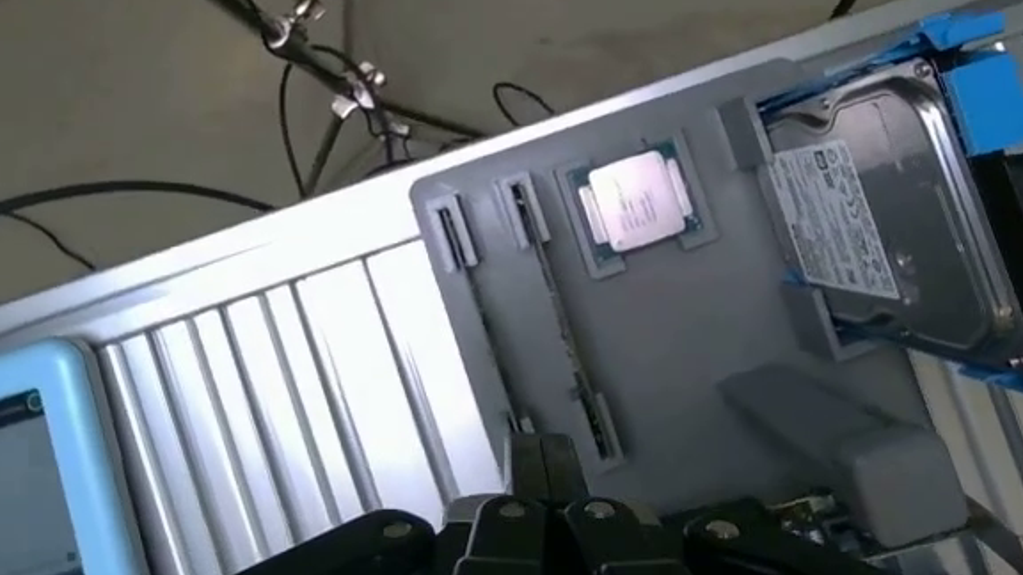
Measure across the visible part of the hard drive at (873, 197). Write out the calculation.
Actual span ≈ 9.9 cm
Opposite edges: (834, 89), (928, 350)
Span in pixels = √((928 − 834)² + (350 − 89)²) = 277 px
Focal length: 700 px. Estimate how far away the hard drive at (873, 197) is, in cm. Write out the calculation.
Depth = focal length × actual span ÷ span in pixels = 700 × 9.9 ÷ 277 = 25.0 cm
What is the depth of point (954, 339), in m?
0.23
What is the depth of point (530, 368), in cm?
34.8
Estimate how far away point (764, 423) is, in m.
0.29
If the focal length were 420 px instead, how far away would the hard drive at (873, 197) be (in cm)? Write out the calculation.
Depth = focal length × actual span ÷ span in pixels = 420 × 9.9 ÷ 277 = 15.0 cm
